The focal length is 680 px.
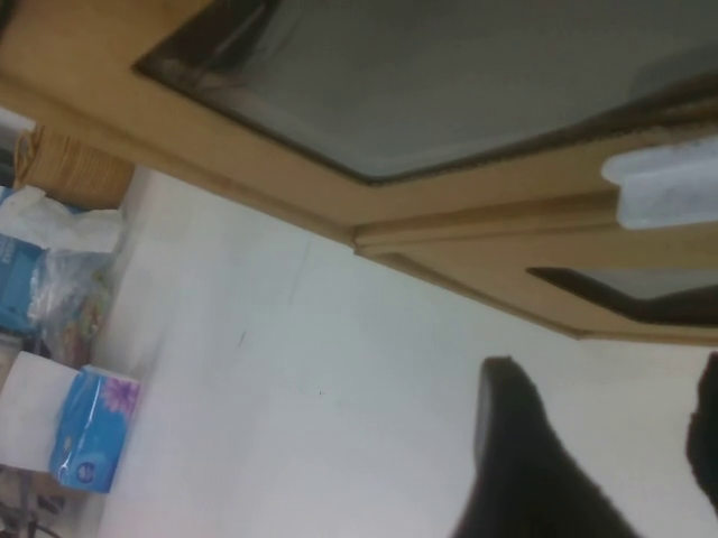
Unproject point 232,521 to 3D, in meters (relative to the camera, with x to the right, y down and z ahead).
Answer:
(-0.099, 0.209, 0.579)

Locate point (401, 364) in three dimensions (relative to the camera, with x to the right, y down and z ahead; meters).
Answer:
(0.035, 0.061, 0.463)

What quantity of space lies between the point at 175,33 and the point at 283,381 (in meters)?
0.46

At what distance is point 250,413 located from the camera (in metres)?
0.61

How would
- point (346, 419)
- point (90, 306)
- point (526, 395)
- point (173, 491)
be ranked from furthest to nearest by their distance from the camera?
1. point (90, 306)
2. point (173, 491)
3. point (346, 419)
4. point (526, 395)

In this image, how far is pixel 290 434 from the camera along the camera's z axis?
0.55 meters

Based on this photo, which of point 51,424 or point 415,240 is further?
point 51,424

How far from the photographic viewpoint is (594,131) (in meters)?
0.14

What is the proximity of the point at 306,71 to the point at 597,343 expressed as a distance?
0.820 ft

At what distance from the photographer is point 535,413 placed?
93mm

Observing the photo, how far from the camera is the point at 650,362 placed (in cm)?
32.0

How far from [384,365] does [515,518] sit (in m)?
0.41

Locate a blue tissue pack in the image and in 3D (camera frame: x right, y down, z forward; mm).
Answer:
[95,443], at (-307, 202, 826)

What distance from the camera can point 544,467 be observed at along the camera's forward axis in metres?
0.08

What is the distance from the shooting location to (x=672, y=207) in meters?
0.14

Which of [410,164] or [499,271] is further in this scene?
[499,271]

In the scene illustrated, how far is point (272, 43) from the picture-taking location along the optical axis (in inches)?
5.66

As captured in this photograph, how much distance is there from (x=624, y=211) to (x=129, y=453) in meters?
0.80
